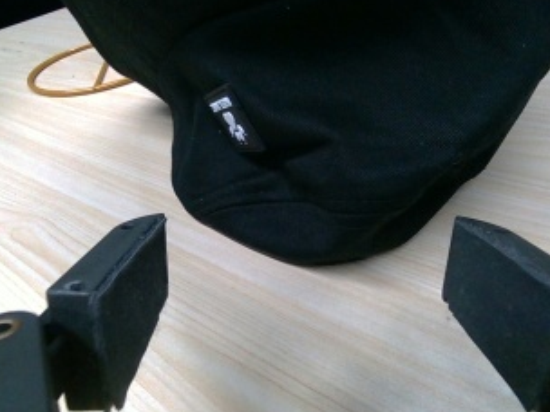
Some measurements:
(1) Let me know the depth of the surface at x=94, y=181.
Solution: 24.5 centimeters
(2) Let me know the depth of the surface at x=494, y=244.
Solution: 8.2 centimeters
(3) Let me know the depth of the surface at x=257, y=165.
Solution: 17.6 centimeters
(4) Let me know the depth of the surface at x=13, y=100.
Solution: 36.8 centimeters
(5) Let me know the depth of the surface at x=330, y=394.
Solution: 13.2 centimeters
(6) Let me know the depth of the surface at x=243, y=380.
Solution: 13.9 centimeters
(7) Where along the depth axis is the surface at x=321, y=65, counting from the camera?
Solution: 14.6 centimeters
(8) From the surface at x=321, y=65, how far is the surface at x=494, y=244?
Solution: 9.2 centimeters
